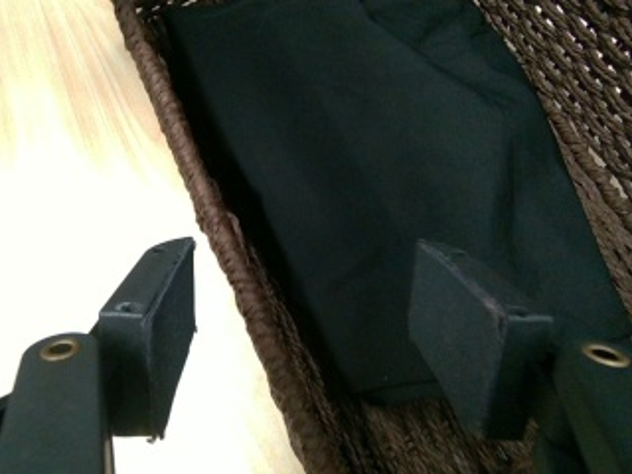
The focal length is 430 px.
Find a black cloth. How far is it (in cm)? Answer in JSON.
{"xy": [372, 131], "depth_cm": 24.2}
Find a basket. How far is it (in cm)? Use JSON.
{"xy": [597, 46], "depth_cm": 25.7}
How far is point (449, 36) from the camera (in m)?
0.295
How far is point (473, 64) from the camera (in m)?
0.287
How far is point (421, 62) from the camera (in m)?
0.250
